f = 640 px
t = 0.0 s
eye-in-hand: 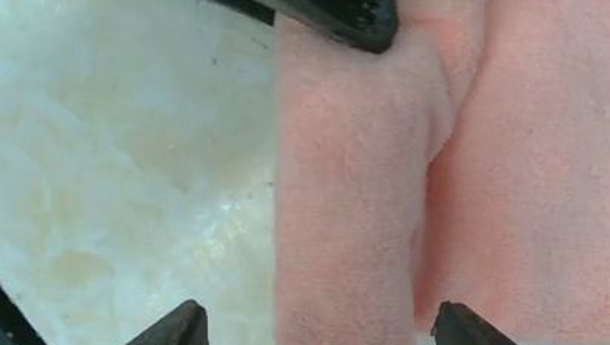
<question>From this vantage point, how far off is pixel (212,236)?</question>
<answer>about 0.236 meters</answer>
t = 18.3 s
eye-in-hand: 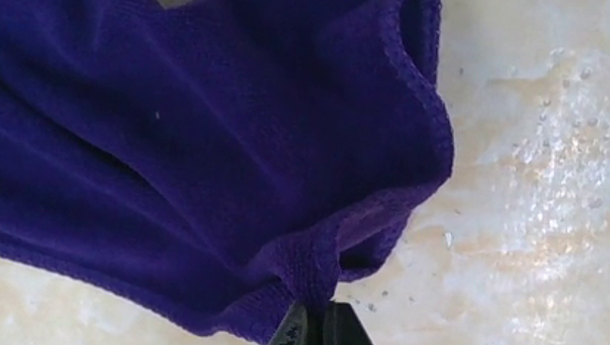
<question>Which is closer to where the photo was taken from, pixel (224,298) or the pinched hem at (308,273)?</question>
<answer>the pinched hem at (308,273)</answer>
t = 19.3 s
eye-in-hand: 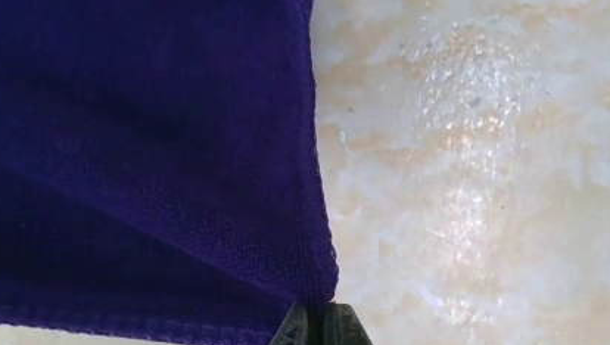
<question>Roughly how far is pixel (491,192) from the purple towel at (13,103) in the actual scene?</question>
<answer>about 0.185 meters</answer>
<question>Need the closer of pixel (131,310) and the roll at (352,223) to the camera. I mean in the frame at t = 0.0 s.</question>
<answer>the roll at (352,223)</answer>
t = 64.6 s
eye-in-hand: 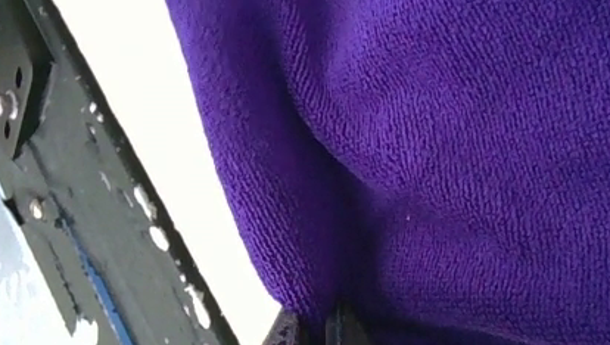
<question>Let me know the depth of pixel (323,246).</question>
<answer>about 0.134 meters</answer>
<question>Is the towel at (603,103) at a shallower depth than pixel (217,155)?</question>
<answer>yes</answer>
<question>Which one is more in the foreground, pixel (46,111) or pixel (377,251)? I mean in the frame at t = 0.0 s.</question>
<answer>pixel (377,251)</answer>
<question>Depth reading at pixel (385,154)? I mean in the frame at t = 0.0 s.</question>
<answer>about 0.183 meters</answer>
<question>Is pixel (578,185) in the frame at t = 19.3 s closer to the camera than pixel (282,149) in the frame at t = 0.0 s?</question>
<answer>no</answer>
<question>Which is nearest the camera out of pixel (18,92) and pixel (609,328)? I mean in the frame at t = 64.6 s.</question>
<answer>pixel (609,328)</answer>
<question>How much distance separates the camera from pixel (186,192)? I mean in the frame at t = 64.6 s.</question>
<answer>about 0.224 meters</answer>
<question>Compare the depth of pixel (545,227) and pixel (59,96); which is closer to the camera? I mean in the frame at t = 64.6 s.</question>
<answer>pixel (545,227)</answer>
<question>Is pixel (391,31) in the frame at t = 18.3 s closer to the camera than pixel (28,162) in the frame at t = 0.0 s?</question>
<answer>yes</answer>
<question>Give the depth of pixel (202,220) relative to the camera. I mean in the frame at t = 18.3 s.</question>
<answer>about 0.221 meters</answer>
